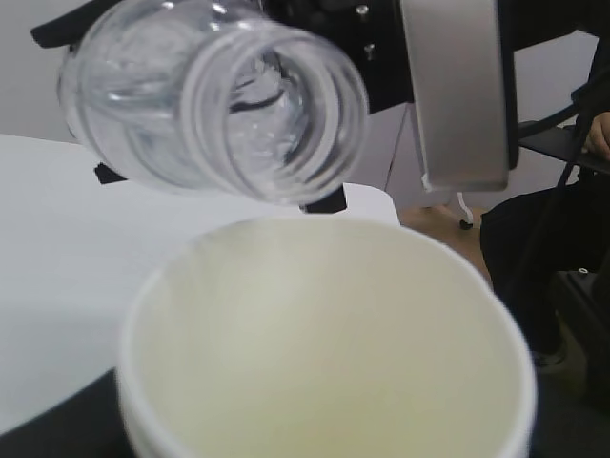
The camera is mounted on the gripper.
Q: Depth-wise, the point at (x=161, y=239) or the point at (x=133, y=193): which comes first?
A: The point at (x=161, y=239).
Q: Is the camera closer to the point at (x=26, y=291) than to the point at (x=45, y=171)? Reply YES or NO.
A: YES.
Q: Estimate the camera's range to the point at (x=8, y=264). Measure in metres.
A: 0.327 m.
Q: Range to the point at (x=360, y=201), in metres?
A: 0.495 m.
